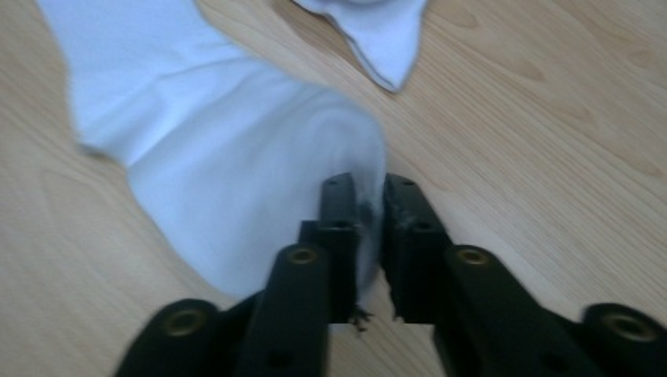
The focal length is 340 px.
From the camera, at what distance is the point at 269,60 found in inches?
7.28

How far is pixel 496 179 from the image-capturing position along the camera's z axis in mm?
183

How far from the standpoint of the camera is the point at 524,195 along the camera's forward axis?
0.598 ft

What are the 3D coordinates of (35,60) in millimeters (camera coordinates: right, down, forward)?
(-150, -65, 171)

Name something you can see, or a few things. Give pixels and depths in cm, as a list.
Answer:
- stretched sock [236, 181]: 16.3 cm
- folded sock [378, 36]: 19.2 cm

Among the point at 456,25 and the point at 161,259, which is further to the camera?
the point at 456,25

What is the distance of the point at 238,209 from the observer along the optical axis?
0.161 metres

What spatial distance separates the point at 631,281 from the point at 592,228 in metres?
0.033

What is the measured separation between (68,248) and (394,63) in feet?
0.608

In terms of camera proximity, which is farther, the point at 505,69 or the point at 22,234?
the point at 505,69

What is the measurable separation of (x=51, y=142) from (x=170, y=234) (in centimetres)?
7.6

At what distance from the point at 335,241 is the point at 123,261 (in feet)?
0.410

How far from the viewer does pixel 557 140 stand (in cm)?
19.2

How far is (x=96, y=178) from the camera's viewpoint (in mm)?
162

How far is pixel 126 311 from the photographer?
15.1 centimetres

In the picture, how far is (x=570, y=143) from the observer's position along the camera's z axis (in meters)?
0.192

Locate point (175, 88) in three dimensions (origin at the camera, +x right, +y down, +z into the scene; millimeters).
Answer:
(-79, -50, 171)

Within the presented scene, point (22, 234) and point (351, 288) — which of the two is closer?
point (351, 288)
